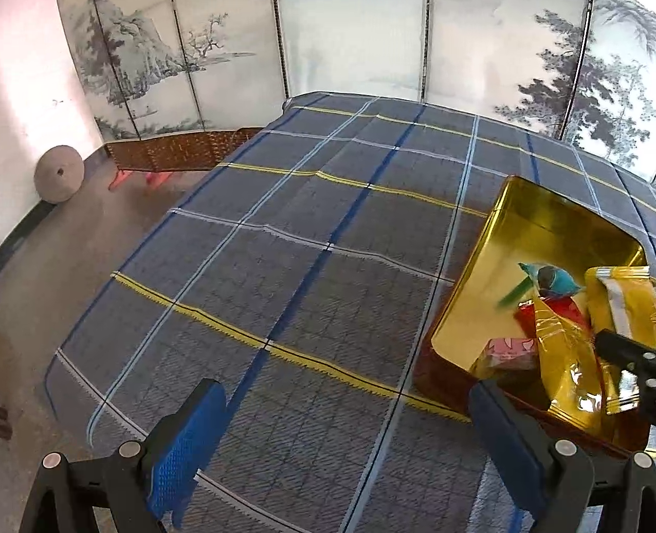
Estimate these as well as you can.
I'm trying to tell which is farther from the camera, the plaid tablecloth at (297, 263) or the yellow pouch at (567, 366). The plaid tablecloth, I'd say.
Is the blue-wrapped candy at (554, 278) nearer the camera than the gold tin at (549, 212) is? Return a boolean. true
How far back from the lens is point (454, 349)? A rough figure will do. Estimated at 21cm.
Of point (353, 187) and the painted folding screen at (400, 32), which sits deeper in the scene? The painted folding screen at (400, 32), it's more distant.
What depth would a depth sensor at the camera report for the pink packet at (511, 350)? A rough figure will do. It's roughly 17cm from the lens.
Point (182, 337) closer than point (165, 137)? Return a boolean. true
